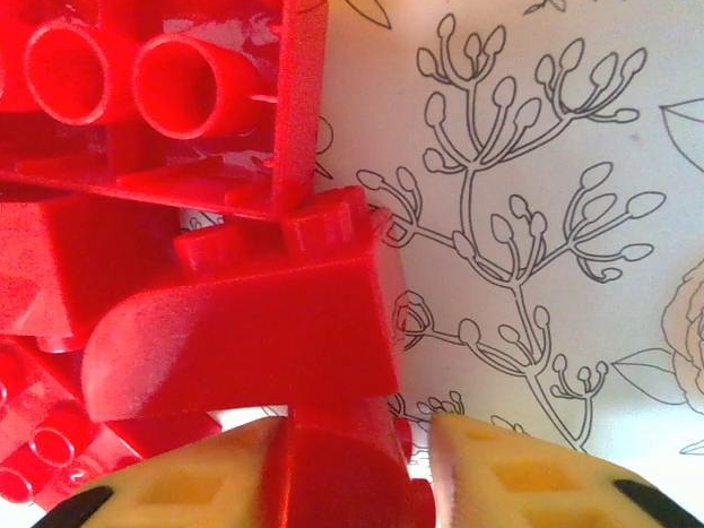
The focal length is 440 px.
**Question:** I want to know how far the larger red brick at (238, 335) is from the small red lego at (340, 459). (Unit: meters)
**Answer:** 0.025 m.

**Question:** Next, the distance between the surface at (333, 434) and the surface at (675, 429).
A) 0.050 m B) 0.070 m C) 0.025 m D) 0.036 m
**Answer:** B

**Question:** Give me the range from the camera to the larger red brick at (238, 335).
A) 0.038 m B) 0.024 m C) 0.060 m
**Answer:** C

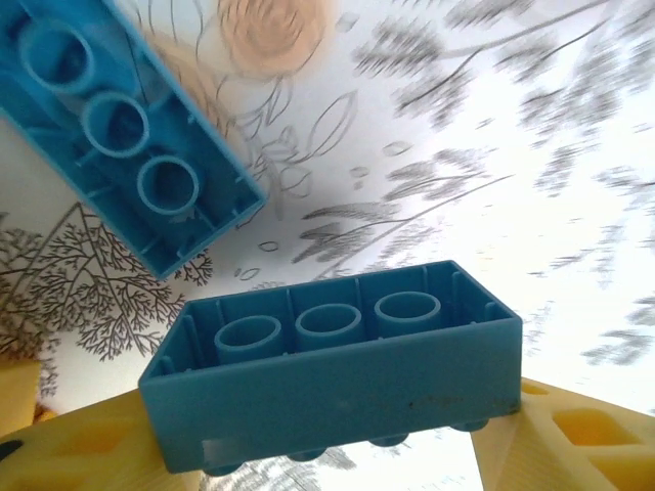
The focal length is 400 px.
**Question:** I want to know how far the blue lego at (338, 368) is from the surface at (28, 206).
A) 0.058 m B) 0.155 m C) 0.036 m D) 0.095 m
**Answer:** D

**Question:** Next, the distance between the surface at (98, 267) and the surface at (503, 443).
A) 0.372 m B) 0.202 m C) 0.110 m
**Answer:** C

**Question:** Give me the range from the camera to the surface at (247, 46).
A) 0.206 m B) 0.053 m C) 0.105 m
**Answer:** C

